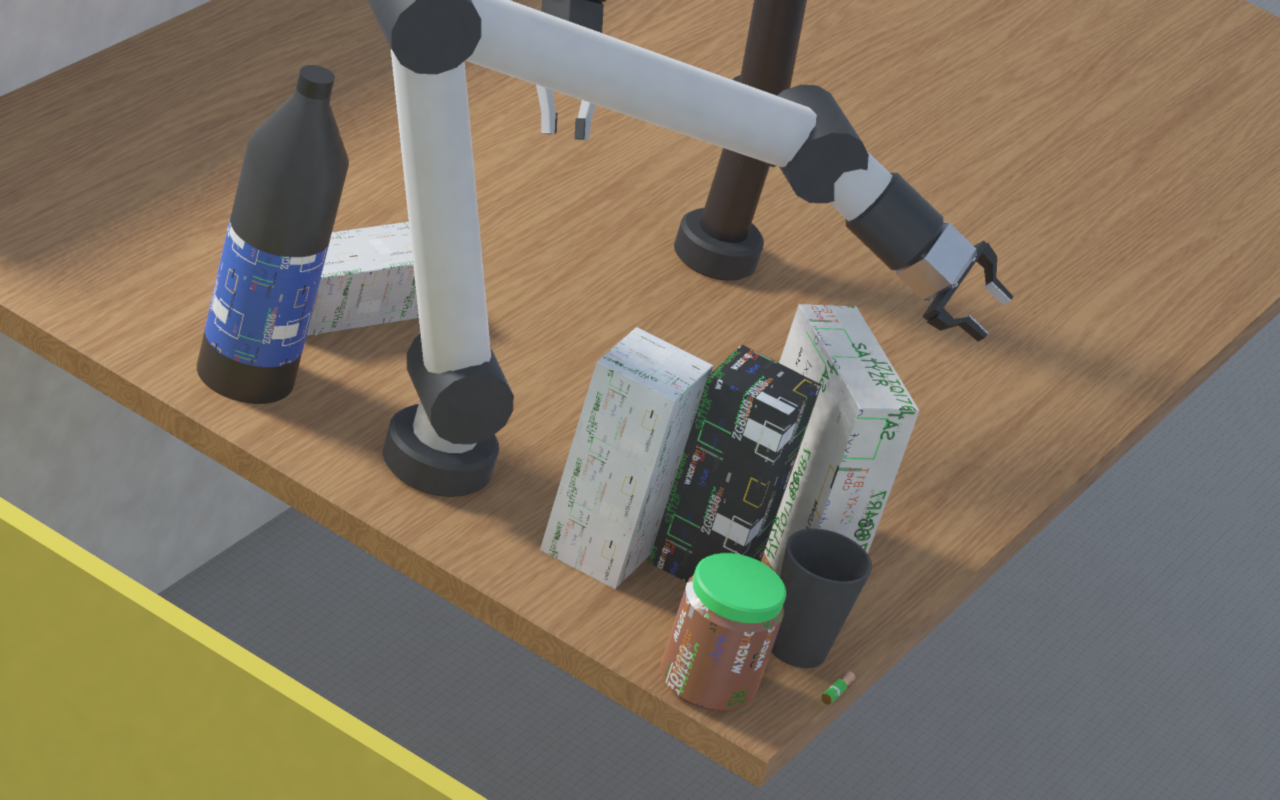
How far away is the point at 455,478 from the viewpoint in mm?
3153

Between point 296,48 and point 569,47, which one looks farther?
point 296,48

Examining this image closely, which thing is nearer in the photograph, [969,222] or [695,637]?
[695,637]

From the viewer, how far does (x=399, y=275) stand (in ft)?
10.962

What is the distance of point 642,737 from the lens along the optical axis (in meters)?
4.401

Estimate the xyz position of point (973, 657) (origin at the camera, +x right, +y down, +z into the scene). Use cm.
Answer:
(42.9, 33.1, 471.4)

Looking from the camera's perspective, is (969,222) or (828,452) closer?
(828,452)

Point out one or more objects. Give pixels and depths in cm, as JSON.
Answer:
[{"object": "box", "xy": [735, 462], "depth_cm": 308.0}, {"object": "battery", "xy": [838, 688], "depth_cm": 306.7}]

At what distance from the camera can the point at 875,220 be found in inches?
127.77

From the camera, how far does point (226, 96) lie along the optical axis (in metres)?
3.636

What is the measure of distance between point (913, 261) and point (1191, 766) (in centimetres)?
155.9

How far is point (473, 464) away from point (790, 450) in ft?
0.910

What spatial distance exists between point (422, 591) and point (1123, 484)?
1.143m

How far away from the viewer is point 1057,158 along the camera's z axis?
156.93 inches

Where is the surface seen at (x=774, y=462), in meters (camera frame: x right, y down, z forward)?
(0.113, 0.052, 3.066)

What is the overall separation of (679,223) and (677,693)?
77.2 centimetres

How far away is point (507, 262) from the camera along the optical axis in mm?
3513

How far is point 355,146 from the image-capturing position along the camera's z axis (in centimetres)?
362.0
